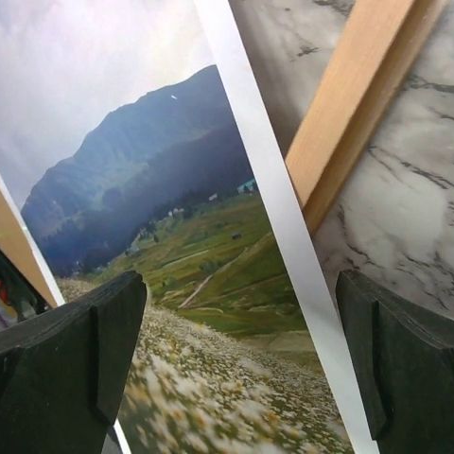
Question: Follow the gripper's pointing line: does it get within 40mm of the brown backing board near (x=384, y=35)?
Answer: No

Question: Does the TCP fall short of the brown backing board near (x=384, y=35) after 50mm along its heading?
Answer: No

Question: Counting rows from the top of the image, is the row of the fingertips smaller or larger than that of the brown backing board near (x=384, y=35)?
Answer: Larger

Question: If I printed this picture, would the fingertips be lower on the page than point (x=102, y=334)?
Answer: No

